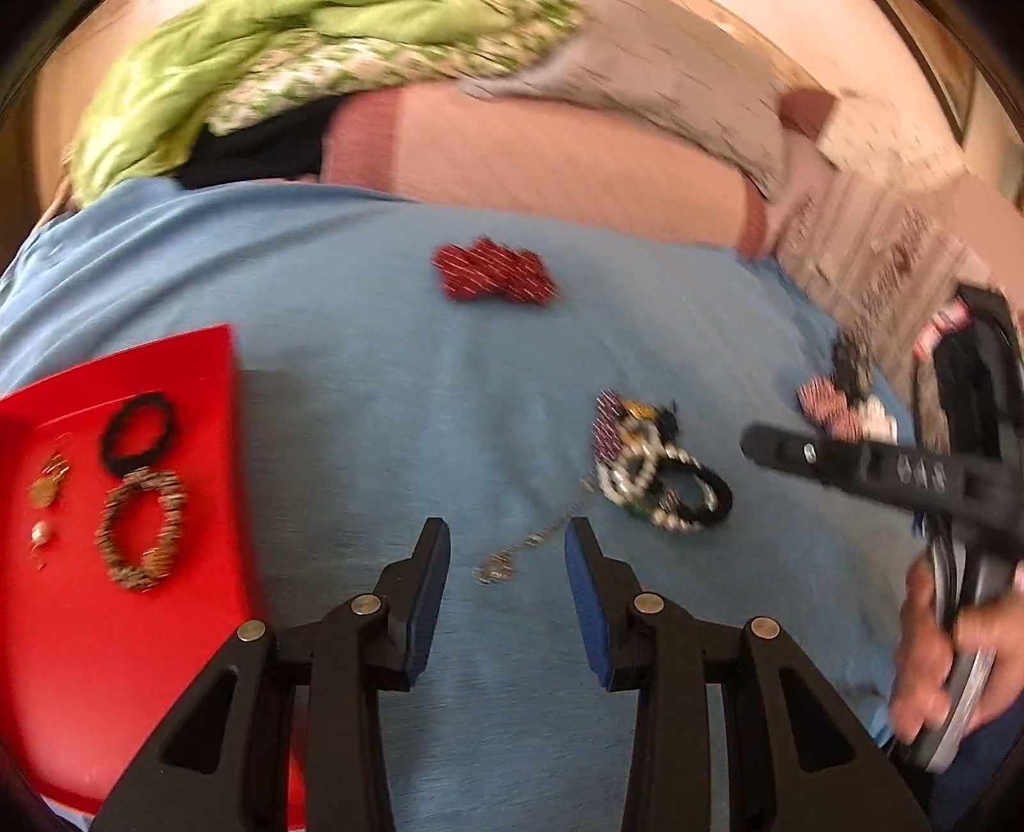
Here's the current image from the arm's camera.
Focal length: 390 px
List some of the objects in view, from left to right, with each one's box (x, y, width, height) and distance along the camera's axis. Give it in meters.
- black cloth: [173, 96, 171, 93], 0.389 m
- pink pillow: [321, 83, 444, 173], 0.419 m
- red scrunchie: [432, 237, 125, 68], 0.285 m
- silver chain bracelet: [474, 475, 121, 111], 0.167 m
- black hair tie: [648, 457, 85, 74], 0.206 m
- pink striped scrunchie: [797, 376, 52, 50], 0.311 m

